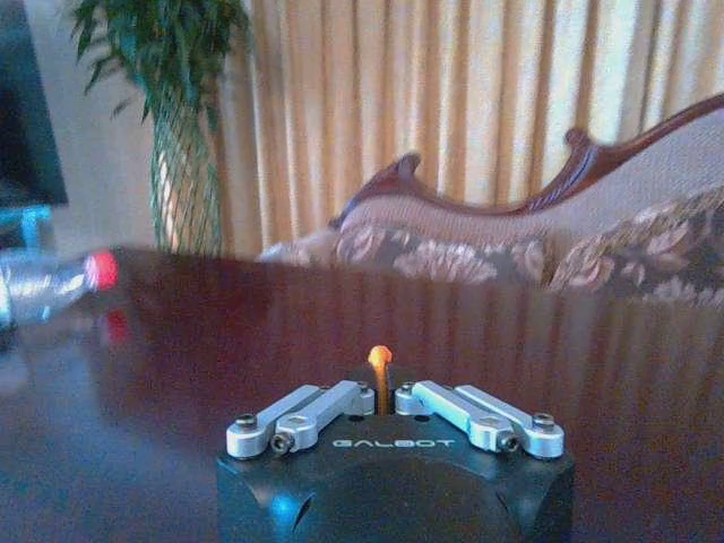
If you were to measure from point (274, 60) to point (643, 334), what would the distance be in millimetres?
2398

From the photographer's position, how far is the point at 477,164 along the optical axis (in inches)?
80.85

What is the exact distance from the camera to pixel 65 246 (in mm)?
2313

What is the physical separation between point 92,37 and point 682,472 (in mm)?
2255

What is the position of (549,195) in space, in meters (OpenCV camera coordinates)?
(0.650, -0.270, 1.493)

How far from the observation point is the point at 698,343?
0.33 meters

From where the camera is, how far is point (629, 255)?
1.18m

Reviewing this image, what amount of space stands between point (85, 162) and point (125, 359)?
2509mm

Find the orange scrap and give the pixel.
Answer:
(379, 356)

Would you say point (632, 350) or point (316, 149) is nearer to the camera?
point (632, 350)

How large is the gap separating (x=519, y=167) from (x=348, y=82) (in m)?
0.94

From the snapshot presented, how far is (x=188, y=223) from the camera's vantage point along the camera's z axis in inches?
85.24

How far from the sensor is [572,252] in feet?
4.19

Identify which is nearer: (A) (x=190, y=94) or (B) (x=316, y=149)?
(A) (x=190, y=94)

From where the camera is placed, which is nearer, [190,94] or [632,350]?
[632,350]

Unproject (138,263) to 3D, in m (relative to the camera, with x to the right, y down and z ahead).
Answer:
(-0.288, -0.016, 0.580)

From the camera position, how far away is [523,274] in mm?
1354

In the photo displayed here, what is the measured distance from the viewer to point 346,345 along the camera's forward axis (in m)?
0.34
